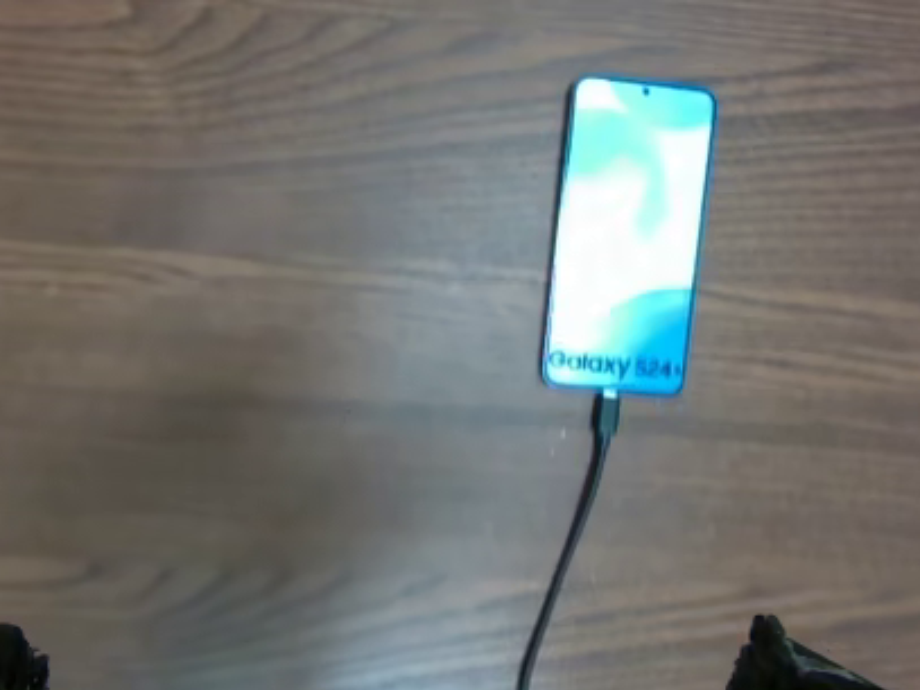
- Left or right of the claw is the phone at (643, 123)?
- Right
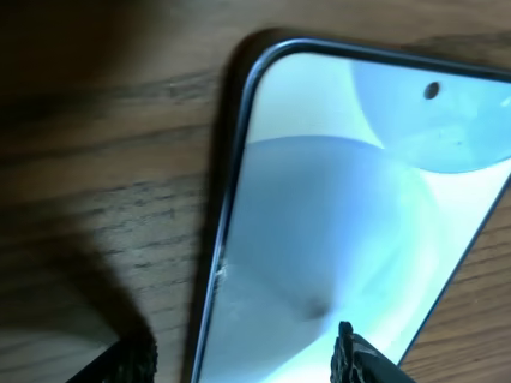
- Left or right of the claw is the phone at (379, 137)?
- Right
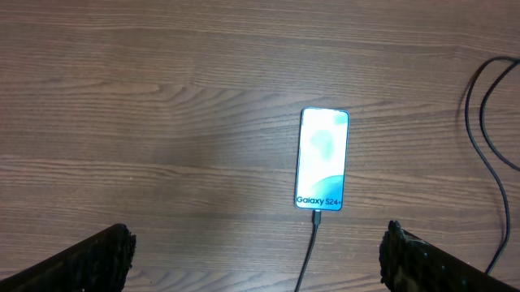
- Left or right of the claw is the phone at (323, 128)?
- Right
